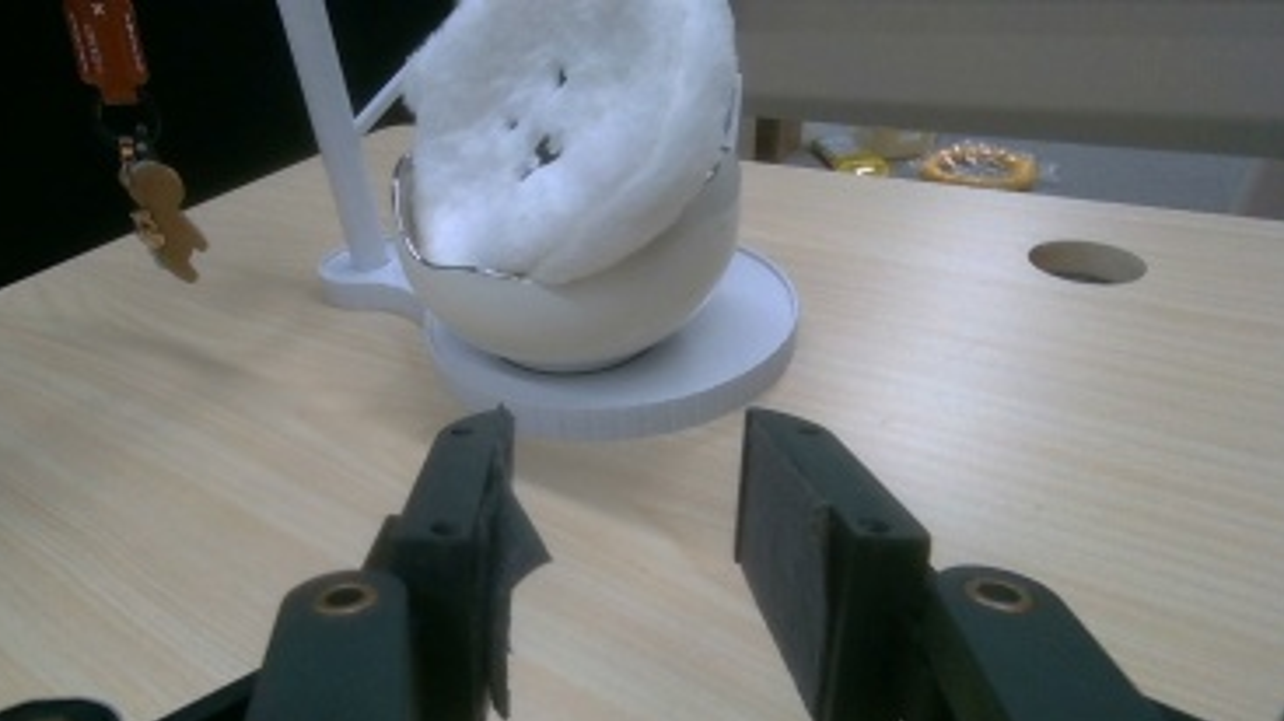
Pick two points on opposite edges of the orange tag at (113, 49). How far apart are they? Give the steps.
Actual span ≈ 2.3 cm
Edges: (79, 57), (137, 44)
Span in pixels = √((137 − 79)² + (57 − 44)²) = 59 px
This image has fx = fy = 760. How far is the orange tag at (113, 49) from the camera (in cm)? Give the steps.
Distance = focal length × actual span / span in pixels = 760 × 2.3 / 59 = 29.6 cm
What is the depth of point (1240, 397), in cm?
27.6
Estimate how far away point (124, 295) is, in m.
0.444
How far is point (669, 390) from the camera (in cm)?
28.9
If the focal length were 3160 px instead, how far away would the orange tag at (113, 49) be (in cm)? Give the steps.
Distance = focal length × actual span / span in pixels = 3160 × 2.3 / 59 = 123.2 cm
